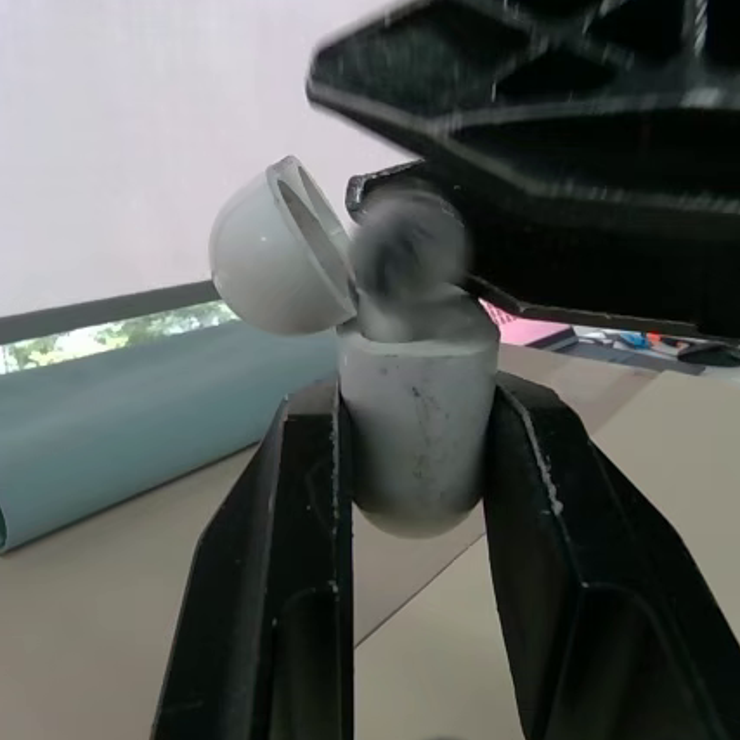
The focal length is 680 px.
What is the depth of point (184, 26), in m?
0.789
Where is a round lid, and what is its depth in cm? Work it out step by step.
Pixel: (272, 250)
Opposite edges: (238, 191), (324, 330)
Span in the image = sqrt((324 - 238)**2 + (330 - 191)**2) = 163 px
Real span ~ 1.8 cm
Depth = focal length * real span / span in the image = 680 * 1.8 / 163 = 7.5 cm
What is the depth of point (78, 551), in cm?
35.4
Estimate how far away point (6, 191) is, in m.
0.682
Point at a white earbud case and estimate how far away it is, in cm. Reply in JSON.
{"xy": [408, 449], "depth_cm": 8.0}
